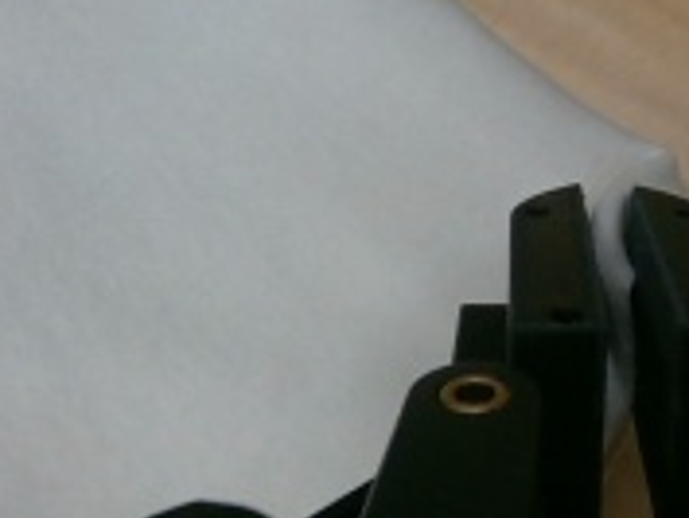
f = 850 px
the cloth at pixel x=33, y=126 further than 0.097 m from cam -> Yes.
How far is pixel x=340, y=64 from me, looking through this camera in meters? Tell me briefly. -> Maybe 0.140 m.
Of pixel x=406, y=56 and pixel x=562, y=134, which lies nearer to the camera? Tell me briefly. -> Pixel x=562, y=134 is nearer the lens.
